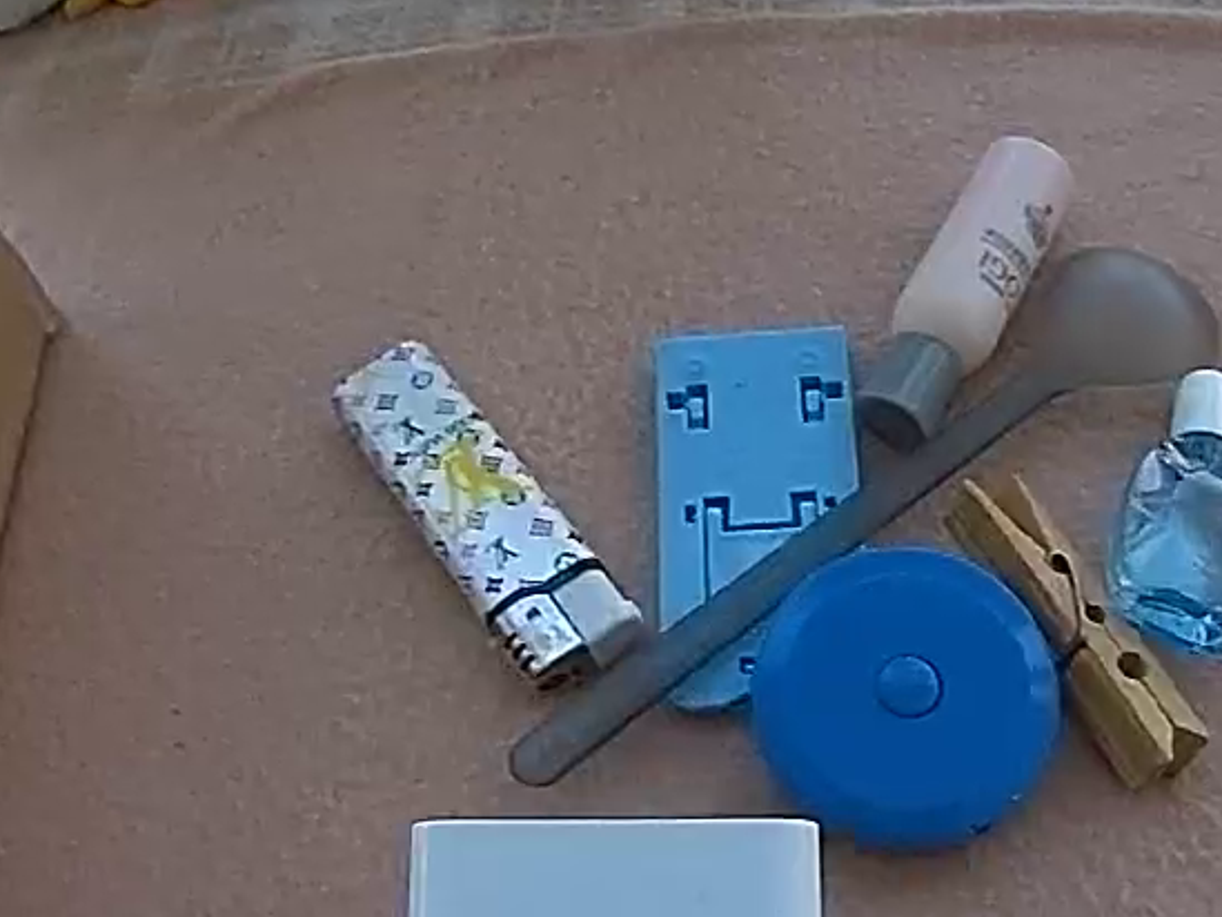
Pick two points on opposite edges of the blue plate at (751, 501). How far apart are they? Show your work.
True span ≈ 3.7 cm
Edge pixels: (656, 476), (860, 473)
Span in pixels = √((860 - 656)² + (476 - 473)²) = 204 px
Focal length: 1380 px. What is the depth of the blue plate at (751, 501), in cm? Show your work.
Distance from the camera = focal length × true span / span in pixels = 1380 × 3.7 / 204 = 25.0 cm
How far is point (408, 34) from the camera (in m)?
0.34
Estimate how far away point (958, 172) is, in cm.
28.2
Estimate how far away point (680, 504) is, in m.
0.25
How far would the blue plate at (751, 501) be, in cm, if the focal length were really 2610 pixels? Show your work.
Distance from the camera = focal length × true span / span in pixels = 2610 × 3.7 / 204 = 47.3 cm
